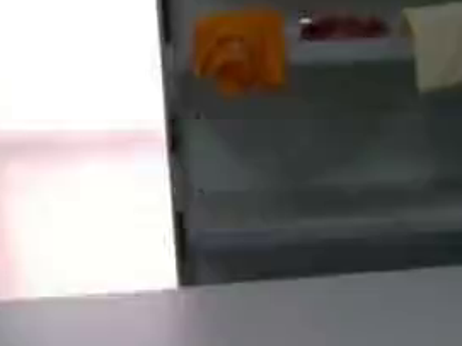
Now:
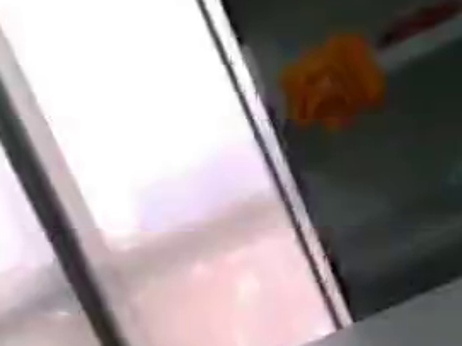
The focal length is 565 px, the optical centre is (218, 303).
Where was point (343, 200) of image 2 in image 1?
[223, 163]
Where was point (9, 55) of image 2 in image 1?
out of view
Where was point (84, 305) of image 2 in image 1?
out of view
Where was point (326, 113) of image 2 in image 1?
[225, 79]
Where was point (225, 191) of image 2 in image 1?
[119, 110]
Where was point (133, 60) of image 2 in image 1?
out of view
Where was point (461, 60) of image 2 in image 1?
[369, 78]
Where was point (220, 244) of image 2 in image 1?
[97, 160]
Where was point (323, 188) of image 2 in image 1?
[208, 145]
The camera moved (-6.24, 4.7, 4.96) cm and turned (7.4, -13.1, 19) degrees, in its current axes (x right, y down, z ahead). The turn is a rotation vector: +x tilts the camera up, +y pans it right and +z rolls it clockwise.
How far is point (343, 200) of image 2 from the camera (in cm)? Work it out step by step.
In image 1: (223, 163)
Lens distortion: small
With the camera's turn undone = (223, 163) rotated by (-7.4, 13.1, -19) degrees = (316, 220)
Shift in x = 316 - 343 = -27 px
Pixels from centre = 316 - 218 = 98 px
Depth = (focal length * move right - pixels from centre * move ahead) / shift = (565 * (-6.24) - 98 * 4.96) / (-27) = (-3525.6 - 486.08) / (-27) = -4011.68 / (-27) = 148.6 cm
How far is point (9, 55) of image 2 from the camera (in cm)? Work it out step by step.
In image 1: out of view, so can't triangulate
Estimated depth: about 167.4 cm
